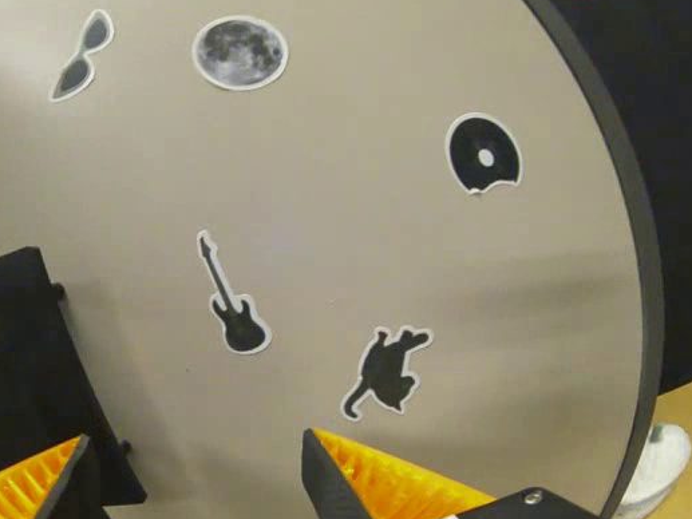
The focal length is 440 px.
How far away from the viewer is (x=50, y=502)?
76 millimetres

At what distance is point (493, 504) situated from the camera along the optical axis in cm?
8.8

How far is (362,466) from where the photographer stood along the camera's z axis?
124mm

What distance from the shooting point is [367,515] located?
0.10 metres

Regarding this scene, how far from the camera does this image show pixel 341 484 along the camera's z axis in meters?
0.11

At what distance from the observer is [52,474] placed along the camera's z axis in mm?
93

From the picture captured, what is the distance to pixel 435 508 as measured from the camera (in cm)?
9.8
